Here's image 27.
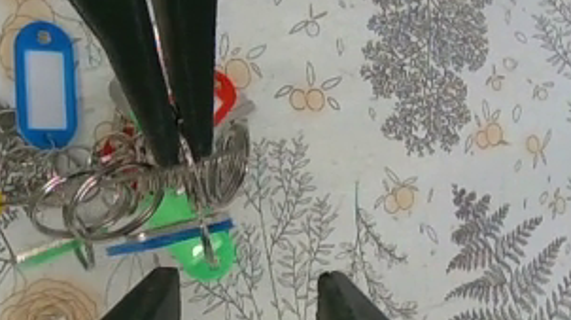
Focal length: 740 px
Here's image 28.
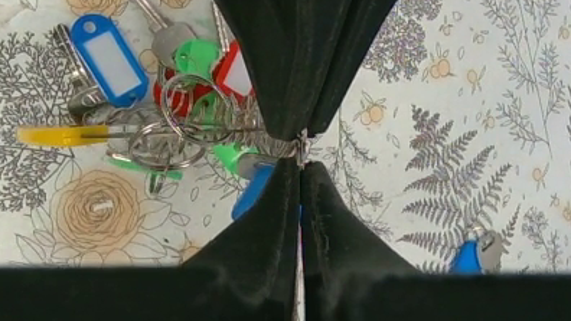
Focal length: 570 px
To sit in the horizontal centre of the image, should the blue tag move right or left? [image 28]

Right

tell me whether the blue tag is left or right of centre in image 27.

Left

